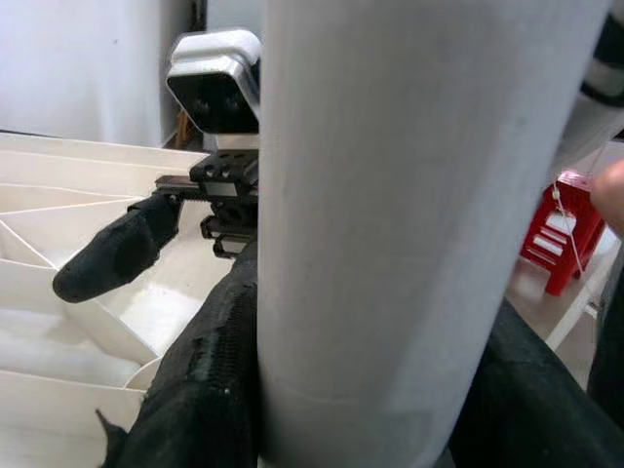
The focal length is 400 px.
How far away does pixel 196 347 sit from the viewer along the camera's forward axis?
2.41 inches

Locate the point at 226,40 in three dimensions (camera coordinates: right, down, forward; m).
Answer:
(-0.038, -0.083, 0.170)

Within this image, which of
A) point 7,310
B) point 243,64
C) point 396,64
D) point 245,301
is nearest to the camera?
point 396,64

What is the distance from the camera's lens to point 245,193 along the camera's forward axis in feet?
0.630

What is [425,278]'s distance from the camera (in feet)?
0.172

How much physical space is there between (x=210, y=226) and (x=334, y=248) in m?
0.167

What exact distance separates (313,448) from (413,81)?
55mm

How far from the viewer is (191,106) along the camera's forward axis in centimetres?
18.7

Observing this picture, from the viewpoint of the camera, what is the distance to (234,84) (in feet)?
0.563

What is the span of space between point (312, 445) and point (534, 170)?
0.169 feet

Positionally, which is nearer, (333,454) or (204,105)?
(333,454)

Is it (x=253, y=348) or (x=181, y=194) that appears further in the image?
(x=181, y=194)

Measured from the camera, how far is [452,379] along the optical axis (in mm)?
58

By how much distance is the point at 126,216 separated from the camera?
0.608 feet

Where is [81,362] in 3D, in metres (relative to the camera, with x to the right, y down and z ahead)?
(-0.148, 0.082, 0.250)

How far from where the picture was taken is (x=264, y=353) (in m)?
0.060

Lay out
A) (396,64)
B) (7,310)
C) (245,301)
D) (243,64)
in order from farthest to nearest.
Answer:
(7,310), (243,64), (245,301), (396,64)

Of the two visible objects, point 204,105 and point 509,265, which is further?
point 204,105

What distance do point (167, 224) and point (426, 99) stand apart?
7.00 inches

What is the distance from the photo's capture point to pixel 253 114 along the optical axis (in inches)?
7.20

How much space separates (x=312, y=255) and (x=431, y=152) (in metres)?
0.020

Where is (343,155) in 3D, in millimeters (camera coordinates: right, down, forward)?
(4, -10, 52)
